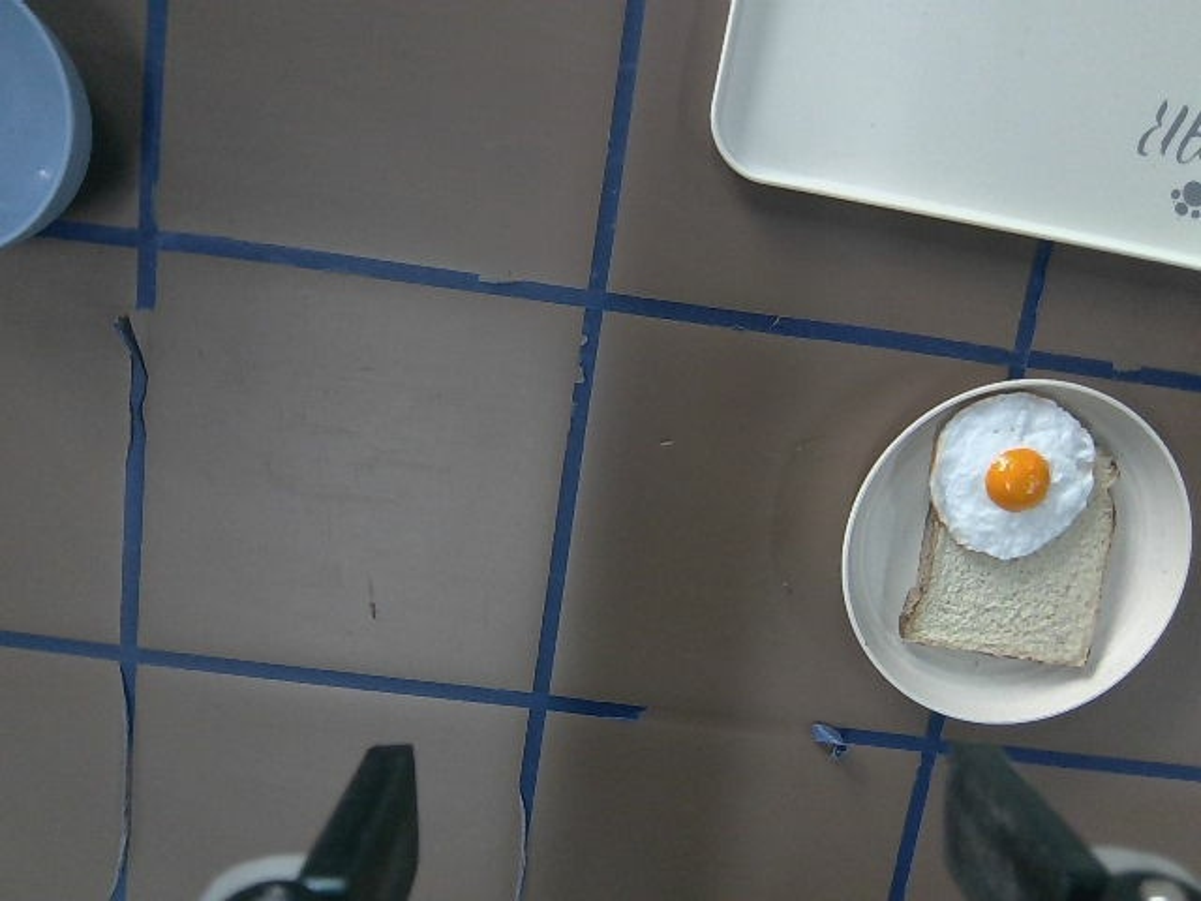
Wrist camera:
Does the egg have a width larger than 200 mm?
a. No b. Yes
a. No
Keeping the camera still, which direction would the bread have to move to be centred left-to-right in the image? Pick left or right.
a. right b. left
b. left
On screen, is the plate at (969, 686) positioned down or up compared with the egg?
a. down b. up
a. down
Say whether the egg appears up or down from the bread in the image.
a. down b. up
b. up
